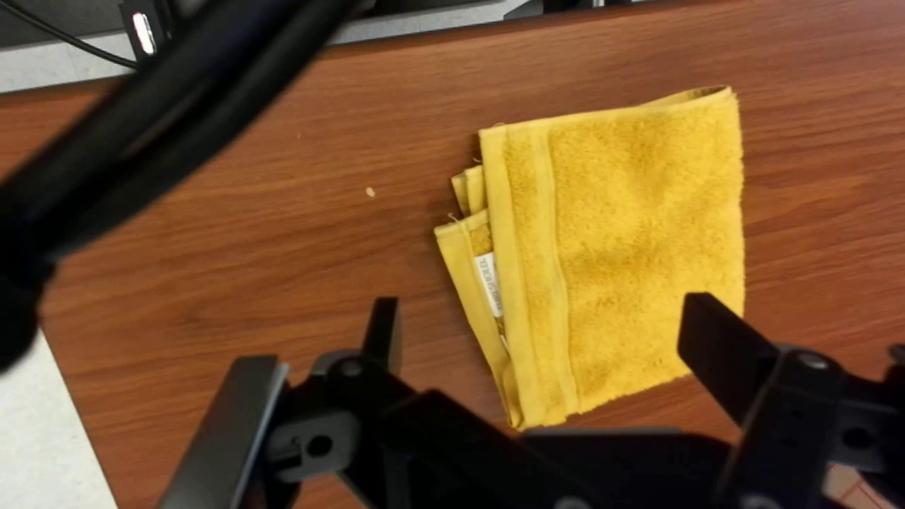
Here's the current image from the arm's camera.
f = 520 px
### If the towel near column 598, row 230 were nudged toward the picture's centre line, which way would it travel, left or right?
left

### The towel near column 598, row 230 would fall on which page of a book spread, right or left, if the image is printed as-is?
right

